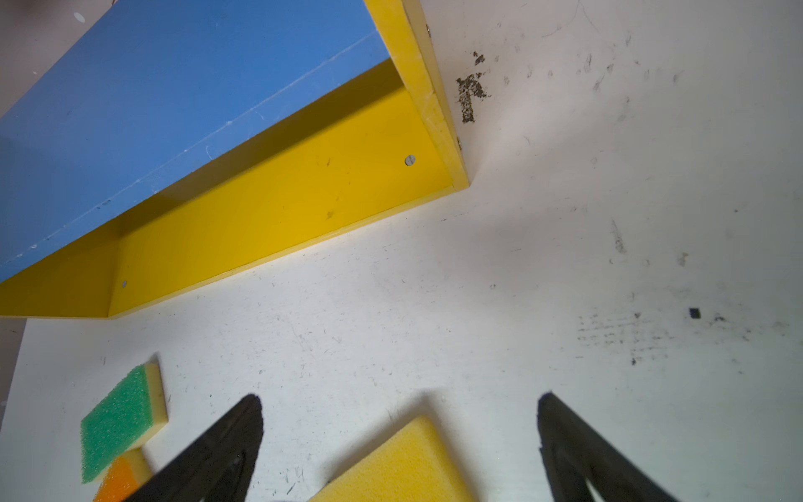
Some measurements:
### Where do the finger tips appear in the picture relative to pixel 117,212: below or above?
The finger tips appear below pixel 117,212 in the picture.

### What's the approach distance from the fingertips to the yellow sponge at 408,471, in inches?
1.5 inches from the fingertips.

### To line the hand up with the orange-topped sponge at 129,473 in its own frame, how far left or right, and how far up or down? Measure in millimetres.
Move 278 millimetres left and 239 millimetres down.

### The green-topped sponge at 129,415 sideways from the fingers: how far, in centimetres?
Looks like 29.1 centimetres left.

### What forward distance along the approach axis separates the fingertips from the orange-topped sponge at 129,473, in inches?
4.0 inches in the pointing direction.

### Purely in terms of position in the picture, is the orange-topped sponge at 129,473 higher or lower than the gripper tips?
In the picture, the orange-topped sponge at 129,473 appears lower than the gripper tips.

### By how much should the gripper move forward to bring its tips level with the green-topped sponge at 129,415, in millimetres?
It's 137 millimetres.

